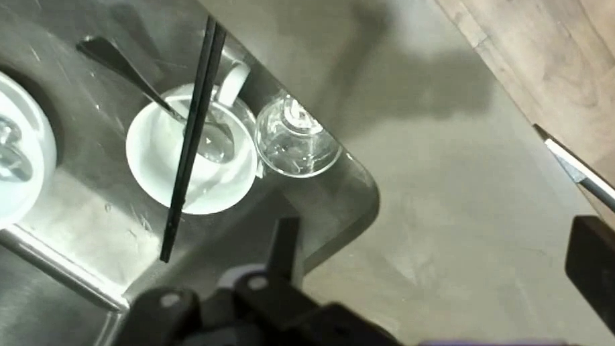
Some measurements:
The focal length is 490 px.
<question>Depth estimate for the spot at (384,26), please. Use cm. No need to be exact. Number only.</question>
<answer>27</answer>
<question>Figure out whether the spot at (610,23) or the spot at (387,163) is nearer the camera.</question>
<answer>spot at (387,163)</answer>
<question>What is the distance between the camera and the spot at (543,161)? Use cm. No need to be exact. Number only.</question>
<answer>30</answer>
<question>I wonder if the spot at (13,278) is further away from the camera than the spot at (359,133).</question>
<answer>Yes</answer>
